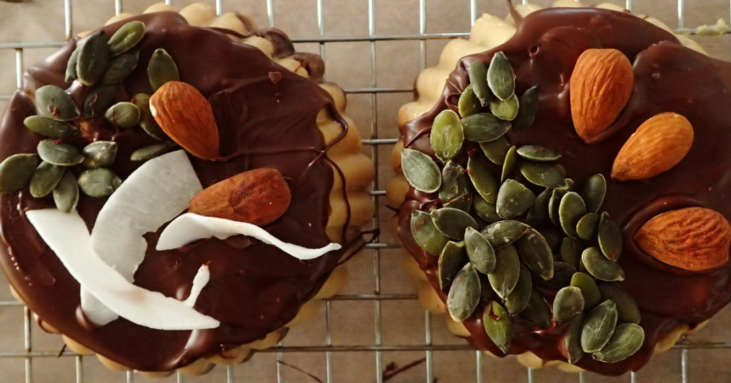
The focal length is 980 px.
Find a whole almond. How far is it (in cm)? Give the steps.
Position in the image: (246, 198)
Edges: (190, 204), (289, 192)
Apparent span = sqrt((289 - 190)^2 + (204 - 192)^2) = 100 px
Actual span ≈ 2.1 cm
Depth = focal length * actual span / apparent span = 980 * 2.1 / 100 = 20.6 cm
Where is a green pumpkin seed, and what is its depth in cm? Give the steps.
Position in the image: (463, 294)
Edges: (457, 320), (471, 264)
Apparent span = sqrt((471 - 457)^2 + (320 - 264)^2) = 58 px
Actual span ≈ 1.2 cm
Depth = focal length * actual span / apparent span = 980 * 1.2 / 58 = 20.3 cm
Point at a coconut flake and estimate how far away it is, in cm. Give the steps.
Position in the image: (111, 280)
Edges: (25, 213), (214, 327)
Apparent span = sqrt((214 - 25)^2 + (327 - 213)^2) = 221 px
Actual span ≈ 4.8 cm
Depth = focal length * actual span / apparent span = 980 * 4.8 / 221 = 21.3 cm
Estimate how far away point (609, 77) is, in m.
0.208
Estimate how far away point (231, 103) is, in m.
0.213
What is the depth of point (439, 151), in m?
0.211
